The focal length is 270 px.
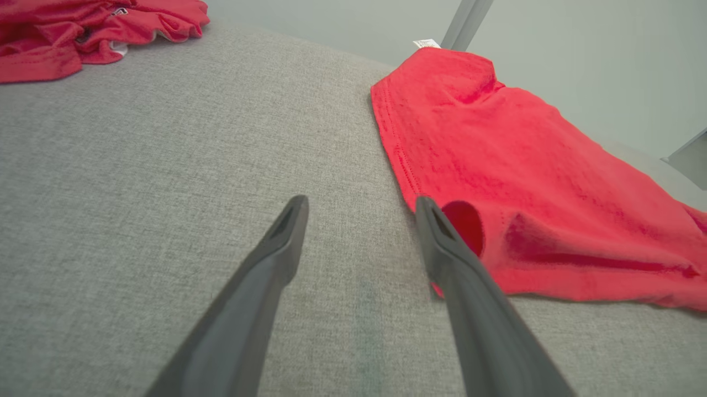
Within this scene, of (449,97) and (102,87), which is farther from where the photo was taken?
(449,97)

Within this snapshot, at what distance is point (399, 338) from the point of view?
0.407ft

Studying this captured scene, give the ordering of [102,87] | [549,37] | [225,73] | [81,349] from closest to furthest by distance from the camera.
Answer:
[81,349] → [102,87] → [225,73] → [549,37]

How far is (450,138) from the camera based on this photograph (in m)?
0.21

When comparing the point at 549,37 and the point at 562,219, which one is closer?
the point at 562,219

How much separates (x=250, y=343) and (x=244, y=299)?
0.01 m

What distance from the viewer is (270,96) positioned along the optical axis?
0.21 meters

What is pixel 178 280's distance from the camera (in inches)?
4.47

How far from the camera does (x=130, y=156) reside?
14.3 centimetres

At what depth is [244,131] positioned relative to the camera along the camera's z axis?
0.584 feet

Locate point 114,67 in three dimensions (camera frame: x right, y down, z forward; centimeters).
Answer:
(-17.3, -8.9, 18.9)

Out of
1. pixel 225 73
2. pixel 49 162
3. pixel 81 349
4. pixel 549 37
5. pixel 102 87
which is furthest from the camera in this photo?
pixel 549 37

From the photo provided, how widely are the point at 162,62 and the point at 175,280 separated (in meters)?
0.18

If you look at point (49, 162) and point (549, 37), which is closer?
point (49, 162)

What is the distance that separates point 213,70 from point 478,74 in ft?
0.79

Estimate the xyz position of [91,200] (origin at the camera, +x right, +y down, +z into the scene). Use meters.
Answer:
(-0.124, 0.005, 0.124)

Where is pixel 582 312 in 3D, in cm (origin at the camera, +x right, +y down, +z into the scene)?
(14.2, 7.6, 16.1)

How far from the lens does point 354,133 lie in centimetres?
21.0

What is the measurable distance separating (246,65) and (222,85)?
43mm

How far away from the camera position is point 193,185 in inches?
5.62

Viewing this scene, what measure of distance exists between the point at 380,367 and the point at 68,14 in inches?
11.57

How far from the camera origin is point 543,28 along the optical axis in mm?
601

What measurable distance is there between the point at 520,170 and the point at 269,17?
0.59m
